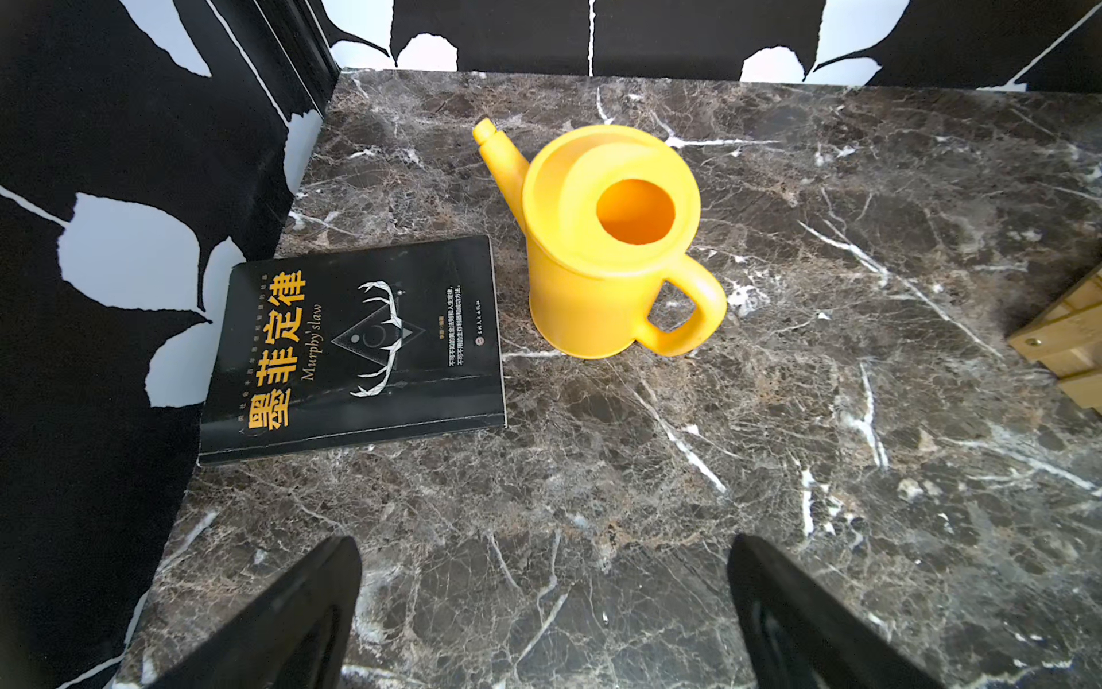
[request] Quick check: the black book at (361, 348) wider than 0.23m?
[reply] No.
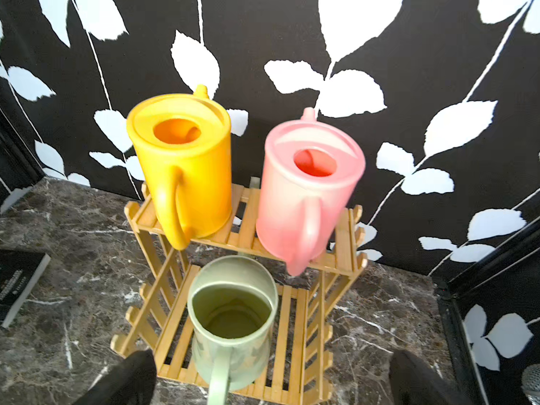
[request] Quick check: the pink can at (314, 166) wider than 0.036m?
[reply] Yes.
